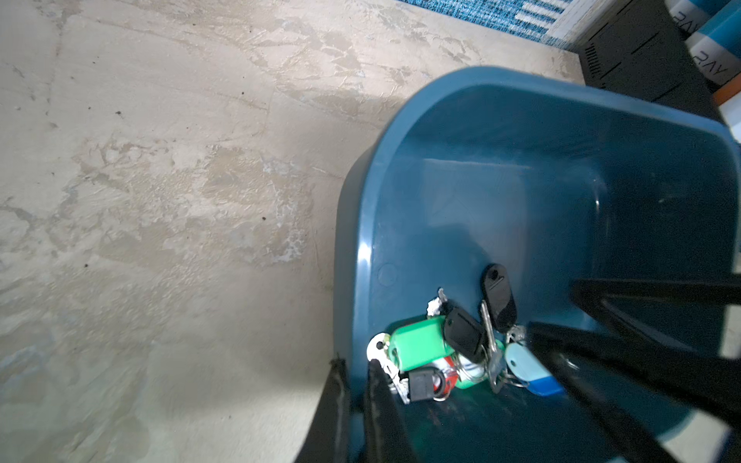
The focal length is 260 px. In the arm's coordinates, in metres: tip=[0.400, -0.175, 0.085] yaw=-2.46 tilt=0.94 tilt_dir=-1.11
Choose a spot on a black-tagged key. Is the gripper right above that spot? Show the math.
Black-tagged key: at (495, 280)
Where the gripper would land: (327, 365)
Offset right in the image ~ 0.114 m
Offset up in the image ~ 0.050 m
Image right, in the arm's axes = (cos(yaw), sin(yaw)) = (cos(-2.46), sin(-2.46)) = (-0.777, -0.630)
Image up, in the arm's axes = (-sin(yaw), cos(yaw)) = (0.630, -0.777)
Move = offset right * image right + offset up * image up = 0.114 * (-0.777, -0.630) + 0.050 * (0.630, -0.777) = (-0.057, -0.111) m
Target = tip + move = (0.400, -0.175) + (-0.057, -0.111) = (0.343, -0.286) m
Distance to move = sqrt((-0.057)**2 + (-0.111)**2) = 0.125 m
Lined up (within 0.02 m)? 0.125 >= 0.02, so no
